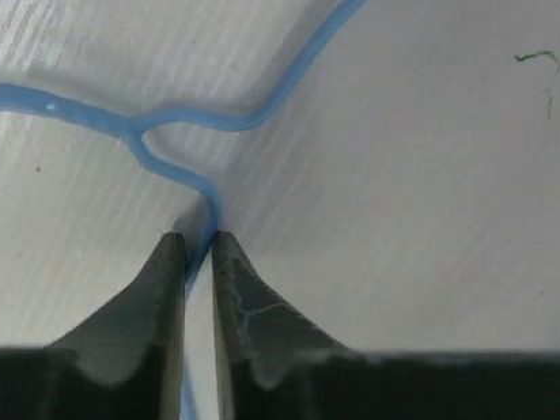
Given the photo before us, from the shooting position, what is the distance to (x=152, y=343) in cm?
7.7

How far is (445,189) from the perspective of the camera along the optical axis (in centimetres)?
15.1

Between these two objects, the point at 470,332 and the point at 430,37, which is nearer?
the point at 430,37

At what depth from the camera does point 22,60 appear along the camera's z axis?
0.415 ft

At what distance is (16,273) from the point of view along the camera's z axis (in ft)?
0.489

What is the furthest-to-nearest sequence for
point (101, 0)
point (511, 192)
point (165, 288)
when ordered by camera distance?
point (511, 192), point (101, 0), point (165, 288)

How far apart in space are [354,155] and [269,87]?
1.05 inches

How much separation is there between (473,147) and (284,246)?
52 millimetres

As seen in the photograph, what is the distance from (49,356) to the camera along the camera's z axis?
33mm

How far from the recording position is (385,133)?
14.3 cm

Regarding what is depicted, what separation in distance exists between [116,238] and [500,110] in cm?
9.8

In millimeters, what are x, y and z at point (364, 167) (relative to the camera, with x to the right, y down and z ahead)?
(20, -10, 146)

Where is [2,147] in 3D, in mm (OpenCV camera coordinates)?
(-67, -15, 134)

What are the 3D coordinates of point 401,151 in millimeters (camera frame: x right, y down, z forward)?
(29, -14, 145)

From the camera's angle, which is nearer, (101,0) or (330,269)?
(101,0)

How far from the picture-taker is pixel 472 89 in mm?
141

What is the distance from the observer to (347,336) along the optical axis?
0.547 ft

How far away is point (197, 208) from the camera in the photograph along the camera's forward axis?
146 mm

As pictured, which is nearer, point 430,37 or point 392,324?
point 430,37

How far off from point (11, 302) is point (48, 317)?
0.42 inches

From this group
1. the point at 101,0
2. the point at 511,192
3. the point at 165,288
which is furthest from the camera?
the point at 511,192

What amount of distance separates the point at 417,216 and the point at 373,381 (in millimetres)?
122
